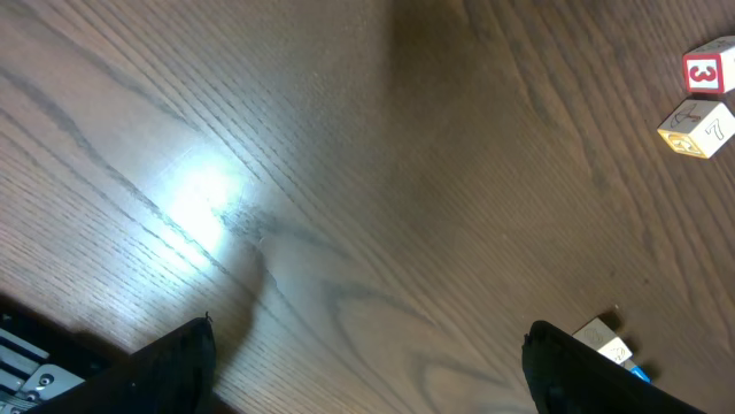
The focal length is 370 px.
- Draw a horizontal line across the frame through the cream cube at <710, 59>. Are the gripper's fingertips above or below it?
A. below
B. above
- A
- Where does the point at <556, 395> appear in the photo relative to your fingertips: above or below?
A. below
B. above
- A
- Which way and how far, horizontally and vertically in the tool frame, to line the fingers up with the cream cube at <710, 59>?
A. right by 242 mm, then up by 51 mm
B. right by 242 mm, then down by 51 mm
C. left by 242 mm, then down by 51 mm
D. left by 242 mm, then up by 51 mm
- A
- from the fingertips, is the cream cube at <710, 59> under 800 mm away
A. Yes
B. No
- A
